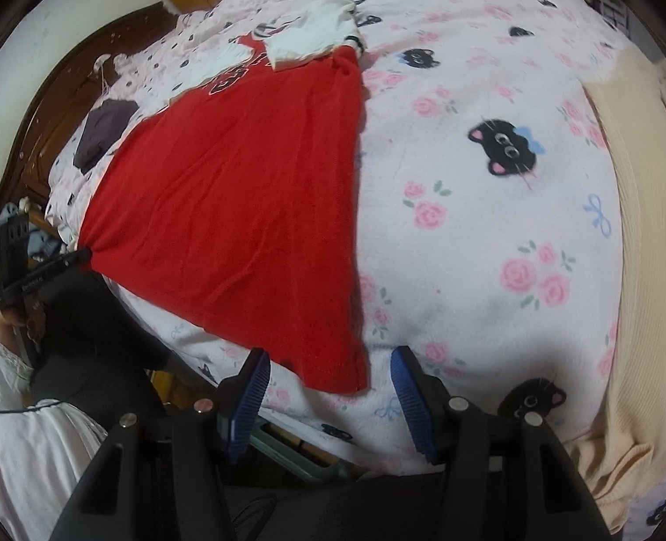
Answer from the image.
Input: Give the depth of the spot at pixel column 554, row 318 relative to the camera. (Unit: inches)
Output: I'd say 2.9 inches.
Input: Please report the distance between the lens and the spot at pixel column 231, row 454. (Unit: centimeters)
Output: I'd say 6.1 centimeters.
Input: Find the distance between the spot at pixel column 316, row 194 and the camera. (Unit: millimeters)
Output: Its depth is about 124 millimeters.
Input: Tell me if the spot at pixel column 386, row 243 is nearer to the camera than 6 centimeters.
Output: No
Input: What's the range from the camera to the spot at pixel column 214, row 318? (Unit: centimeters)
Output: The spot at pixel column 214, row 318 sits about 15.3 centimeters away.
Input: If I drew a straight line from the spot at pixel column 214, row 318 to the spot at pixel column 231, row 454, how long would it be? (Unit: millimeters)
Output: About 104 millimeters.
